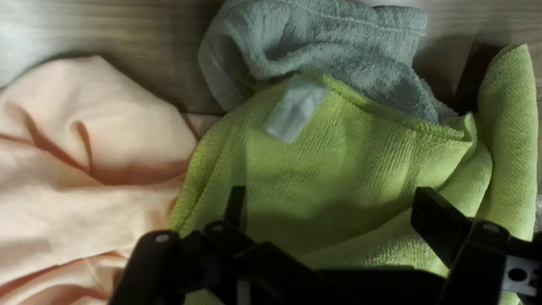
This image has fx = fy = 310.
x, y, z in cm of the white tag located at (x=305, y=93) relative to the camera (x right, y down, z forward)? (1.7, -3.1, 15.7)
